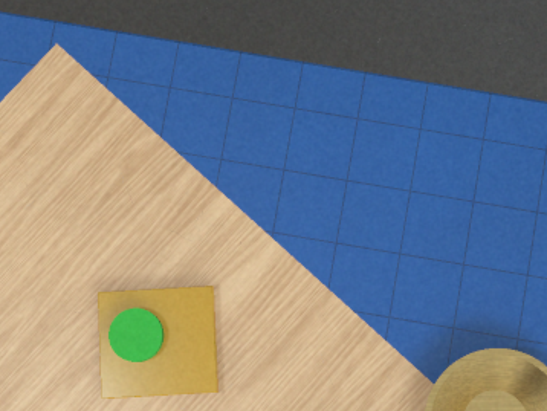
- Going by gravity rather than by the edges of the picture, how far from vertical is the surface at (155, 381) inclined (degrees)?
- 90°
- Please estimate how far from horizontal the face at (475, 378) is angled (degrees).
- 41°
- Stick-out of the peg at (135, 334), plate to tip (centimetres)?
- 0.9 cm
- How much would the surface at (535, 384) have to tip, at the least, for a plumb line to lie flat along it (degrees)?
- 49°
